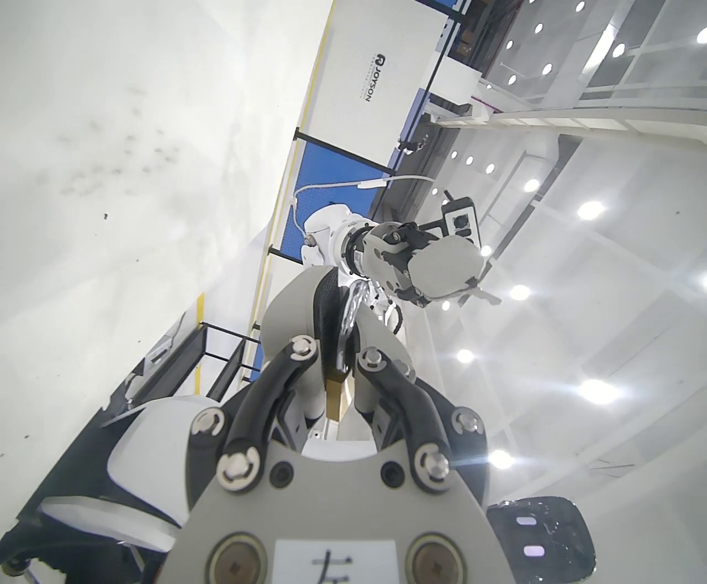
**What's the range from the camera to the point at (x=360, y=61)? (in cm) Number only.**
251

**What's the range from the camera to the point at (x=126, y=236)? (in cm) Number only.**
21

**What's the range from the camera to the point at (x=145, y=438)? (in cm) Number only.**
42

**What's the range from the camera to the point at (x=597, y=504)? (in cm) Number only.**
407

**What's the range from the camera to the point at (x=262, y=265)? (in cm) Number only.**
383

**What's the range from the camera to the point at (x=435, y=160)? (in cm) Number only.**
922

